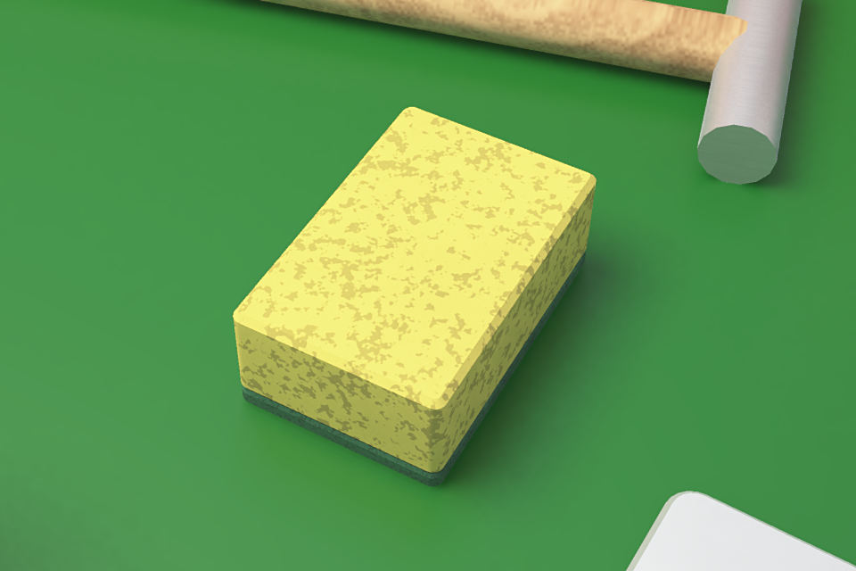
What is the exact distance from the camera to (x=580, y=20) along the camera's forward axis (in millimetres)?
543

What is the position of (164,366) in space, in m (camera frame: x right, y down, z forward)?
(-0.081, 0.025, 0.460)

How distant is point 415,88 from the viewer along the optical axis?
54.9 cm

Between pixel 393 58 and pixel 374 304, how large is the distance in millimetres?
162

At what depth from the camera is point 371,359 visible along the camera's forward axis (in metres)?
0.41

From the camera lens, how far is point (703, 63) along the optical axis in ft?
1.76

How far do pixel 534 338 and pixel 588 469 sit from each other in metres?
0.05

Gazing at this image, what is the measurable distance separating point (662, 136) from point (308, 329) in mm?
177

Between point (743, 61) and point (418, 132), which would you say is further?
point (743, 61)

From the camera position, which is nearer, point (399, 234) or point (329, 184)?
point (399, 234)

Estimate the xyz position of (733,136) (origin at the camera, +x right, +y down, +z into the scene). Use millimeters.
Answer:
(103, -50, 503)

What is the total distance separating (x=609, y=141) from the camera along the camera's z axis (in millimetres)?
532

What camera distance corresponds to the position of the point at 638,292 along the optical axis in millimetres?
484

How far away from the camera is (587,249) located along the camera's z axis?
496 millimetres

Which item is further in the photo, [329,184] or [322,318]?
[329,184]

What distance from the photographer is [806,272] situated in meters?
0.49

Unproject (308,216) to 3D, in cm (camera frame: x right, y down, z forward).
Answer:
(-4.1, -2.3, 50.4)

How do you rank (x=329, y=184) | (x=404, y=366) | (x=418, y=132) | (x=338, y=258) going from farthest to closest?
(x=329, y=184) > (x=418, y=132) > (x=338, y=258) > (x=404, y=366)

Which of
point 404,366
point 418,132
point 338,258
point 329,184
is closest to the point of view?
point 404,366

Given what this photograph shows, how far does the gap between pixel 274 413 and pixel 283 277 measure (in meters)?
0.04

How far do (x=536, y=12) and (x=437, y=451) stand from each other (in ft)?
0.65

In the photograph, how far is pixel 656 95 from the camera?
0.55 m

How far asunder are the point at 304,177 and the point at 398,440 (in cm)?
12.9
